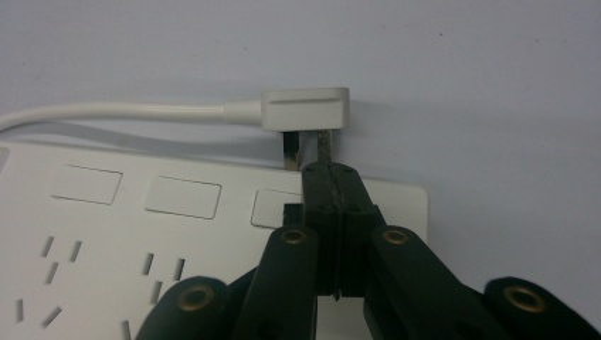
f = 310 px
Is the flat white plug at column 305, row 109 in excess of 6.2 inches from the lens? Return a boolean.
false
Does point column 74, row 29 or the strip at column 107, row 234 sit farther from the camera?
point column 74, row 29
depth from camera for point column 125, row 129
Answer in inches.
6.5 inches
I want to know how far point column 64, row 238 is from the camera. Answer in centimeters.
12.1 centimeters
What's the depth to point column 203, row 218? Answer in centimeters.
11.8 centimeters
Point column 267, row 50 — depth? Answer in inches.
6.8 inches
